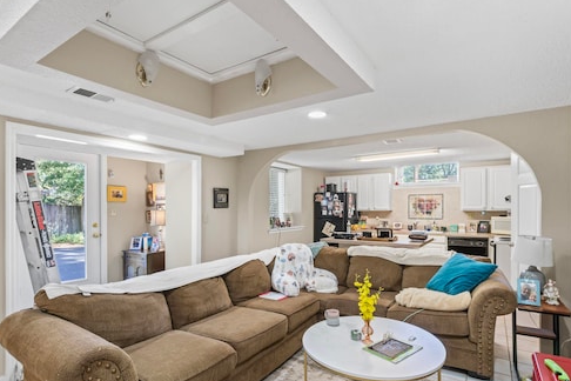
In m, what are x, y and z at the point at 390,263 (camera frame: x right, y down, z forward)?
(1.21, 0.85, 3.67)

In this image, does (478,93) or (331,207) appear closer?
(478,93)

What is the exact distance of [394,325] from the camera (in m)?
2.45

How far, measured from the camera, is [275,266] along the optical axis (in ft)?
11.9

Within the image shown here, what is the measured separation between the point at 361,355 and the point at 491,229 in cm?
484

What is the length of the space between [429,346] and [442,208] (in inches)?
191

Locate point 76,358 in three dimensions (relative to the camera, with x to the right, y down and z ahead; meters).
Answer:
(-0.96, 0.77, 1.50)

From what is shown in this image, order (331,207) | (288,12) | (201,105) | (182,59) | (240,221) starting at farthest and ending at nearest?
(331,207) → (240,221) → (201,105) → (182,59) → (288,12)

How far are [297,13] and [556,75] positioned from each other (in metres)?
2.00

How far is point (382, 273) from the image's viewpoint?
11.9ft

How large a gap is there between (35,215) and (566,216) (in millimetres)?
4676

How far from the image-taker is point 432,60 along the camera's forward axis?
197 centimetres

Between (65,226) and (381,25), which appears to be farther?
(65,226)

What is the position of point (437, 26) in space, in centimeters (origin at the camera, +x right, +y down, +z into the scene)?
(75, -81, 160)

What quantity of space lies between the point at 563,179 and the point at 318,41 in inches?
104

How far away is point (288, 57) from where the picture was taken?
2.21m

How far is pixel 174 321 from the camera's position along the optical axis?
261 cm

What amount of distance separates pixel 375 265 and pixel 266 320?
64.6 inches

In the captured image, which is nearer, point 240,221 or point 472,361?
point 472,361

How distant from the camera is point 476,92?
2.48m

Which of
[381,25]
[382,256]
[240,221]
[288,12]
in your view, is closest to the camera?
[288,12]

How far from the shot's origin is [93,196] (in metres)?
4.41

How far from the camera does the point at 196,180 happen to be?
4369 millimetres
